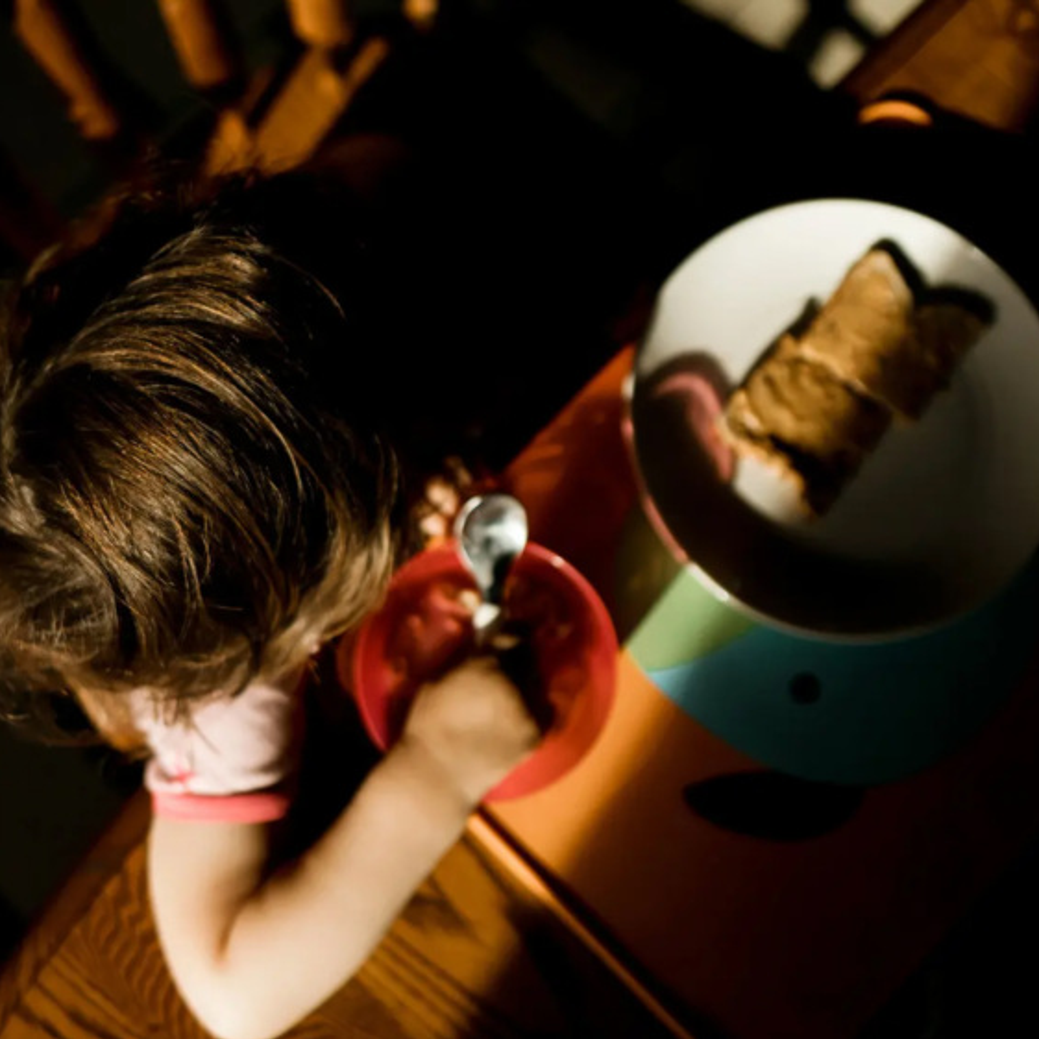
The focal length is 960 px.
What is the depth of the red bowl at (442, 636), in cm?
62.5
